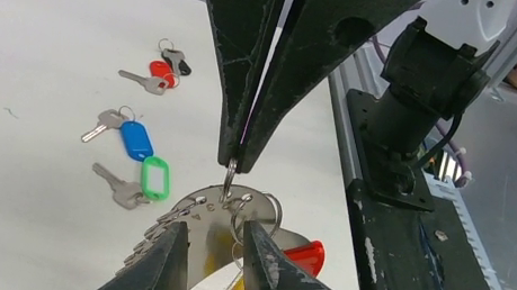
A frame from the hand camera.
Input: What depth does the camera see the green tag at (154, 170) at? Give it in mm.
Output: 361 mm.
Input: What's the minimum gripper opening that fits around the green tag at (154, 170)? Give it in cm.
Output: 2.3 cm.
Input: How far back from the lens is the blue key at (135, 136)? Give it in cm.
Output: 38.3 cm.
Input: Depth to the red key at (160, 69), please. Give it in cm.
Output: 47.5 cm.
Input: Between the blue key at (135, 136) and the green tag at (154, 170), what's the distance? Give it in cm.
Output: 4.2 cm.
